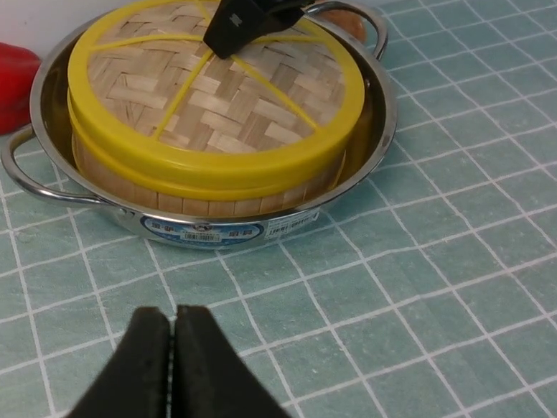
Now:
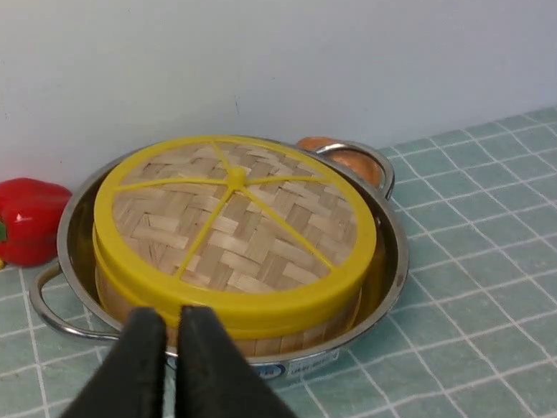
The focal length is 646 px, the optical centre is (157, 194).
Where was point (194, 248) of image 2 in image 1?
[173, 108]
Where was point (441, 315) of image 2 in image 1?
[419, 174]
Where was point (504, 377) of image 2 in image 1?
[478, 232]
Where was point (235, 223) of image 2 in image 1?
[217, 83]
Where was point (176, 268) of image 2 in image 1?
[154, 128]
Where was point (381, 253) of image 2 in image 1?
[368, 113]
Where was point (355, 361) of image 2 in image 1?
[330, 220]
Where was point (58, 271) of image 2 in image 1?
[31, 134]
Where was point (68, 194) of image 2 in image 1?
[36, 58]
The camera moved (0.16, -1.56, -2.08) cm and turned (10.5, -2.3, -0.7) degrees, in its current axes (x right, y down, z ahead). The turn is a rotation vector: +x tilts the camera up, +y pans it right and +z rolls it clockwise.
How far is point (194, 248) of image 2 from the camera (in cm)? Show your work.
Same point in image 1: (173, 108)
Lens distortion: small
Corrected for the turn = (173, 108) rotated by (-10.5, 2.3, 0.7) degrees = (199, 227)
Shift in y = 227 − 248 = -21 px
Pixels from centre = 227 − 194 = 33 px
Depth = (focal length × move down − pixels from centre × move ahead) / shift = (646 × (-1.56) − 33 × (-2.08)) / (-21) = (-1007.76 − (-68.64)) / (-21) = -939.12 / (-21) = 44.7 cm
